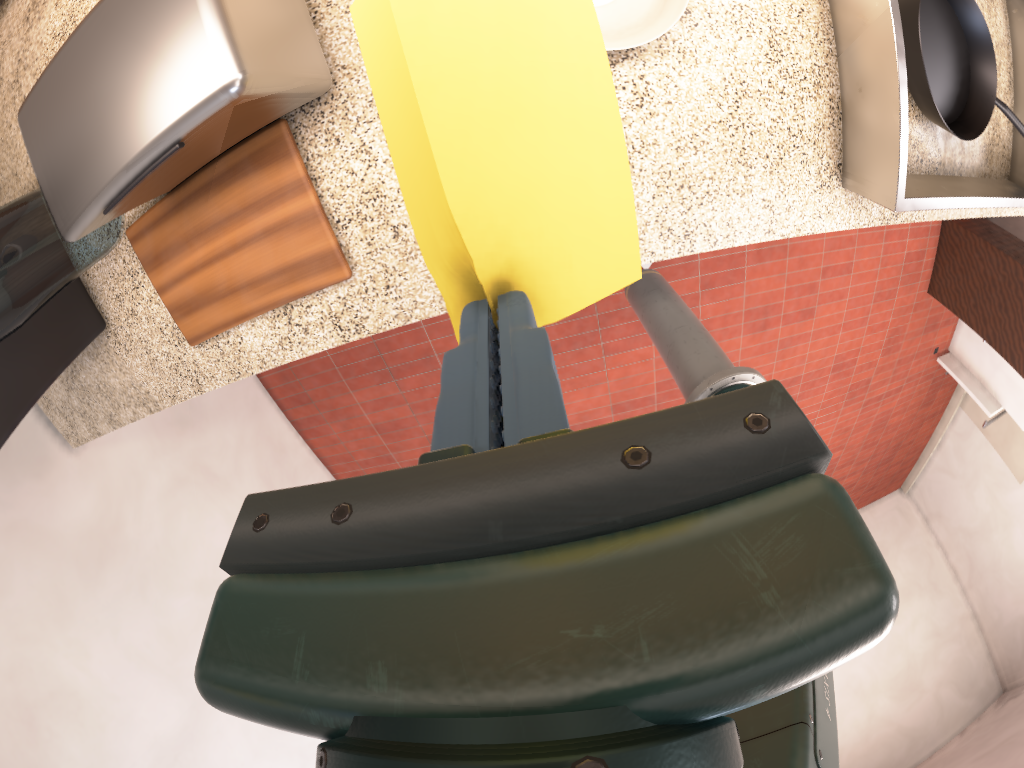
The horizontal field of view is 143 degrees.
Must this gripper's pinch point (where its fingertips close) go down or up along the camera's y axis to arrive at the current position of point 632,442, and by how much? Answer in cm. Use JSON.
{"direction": "down", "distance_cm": 3.3}

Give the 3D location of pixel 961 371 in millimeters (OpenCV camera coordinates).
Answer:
(3082, -86, 1596)

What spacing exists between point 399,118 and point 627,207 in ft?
0.332

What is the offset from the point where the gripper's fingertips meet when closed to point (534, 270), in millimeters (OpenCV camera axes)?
(13, -17, -4)

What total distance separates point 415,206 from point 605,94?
0.296 feet

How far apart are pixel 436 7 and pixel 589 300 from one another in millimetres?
126

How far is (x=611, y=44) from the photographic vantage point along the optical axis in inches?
11.57

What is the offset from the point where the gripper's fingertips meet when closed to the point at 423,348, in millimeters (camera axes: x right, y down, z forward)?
(-350, -118, 1466)

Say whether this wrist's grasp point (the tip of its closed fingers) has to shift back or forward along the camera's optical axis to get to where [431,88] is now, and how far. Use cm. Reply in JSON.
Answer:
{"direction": "back", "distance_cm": 5.4}

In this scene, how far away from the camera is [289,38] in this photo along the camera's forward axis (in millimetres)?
231

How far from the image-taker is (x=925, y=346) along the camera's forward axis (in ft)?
5.691

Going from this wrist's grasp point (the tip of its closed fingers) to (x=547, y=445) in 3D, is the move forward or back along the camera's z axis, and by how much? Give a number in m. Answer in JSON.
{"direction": "back", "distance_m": 0.085}

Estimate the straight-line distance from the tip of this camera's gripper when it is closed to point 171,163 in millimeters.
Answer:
363

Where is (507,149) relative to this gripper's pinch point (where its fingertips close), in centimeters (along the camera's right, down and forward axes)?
(0.3, -5.3, -3.1)

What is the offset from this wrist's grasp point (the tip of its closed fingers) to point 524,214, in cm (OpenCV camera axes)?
(0.9, -3.4, -1.8)

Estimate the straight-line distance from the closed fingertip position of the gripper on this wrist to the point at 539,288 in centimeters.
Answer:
1.9

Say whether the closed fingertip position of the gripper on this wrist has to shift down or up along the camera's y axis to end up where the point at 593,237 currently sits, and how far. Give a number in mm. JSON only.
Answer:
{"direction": "up", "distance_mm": 35}

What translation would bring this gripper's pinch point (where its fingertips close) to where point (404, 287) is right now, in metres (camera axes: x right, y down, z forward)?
(-0.131, -0.098, 0.346)

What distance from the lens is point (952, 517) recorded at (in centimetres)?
211.2

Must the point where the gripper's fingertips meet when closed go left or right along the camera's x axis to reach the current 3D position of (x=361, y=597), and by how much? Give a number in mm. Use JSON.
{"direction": "left", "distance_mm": 17}
